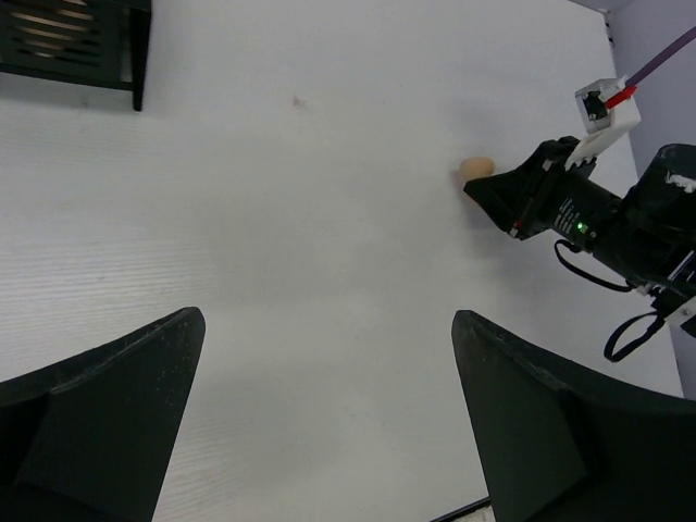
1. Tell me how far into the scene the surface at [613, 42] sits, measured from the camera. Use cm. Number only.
79.2
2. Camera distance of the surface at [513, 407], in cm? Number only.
9.7
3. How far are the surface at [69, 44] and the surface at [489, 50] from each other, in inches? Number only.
20.3
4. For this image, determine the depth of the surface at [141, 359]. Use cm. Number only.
10.5
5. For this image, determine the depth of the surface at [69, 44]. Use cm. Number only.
28.2
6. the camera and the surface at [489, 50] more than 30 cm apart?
yes
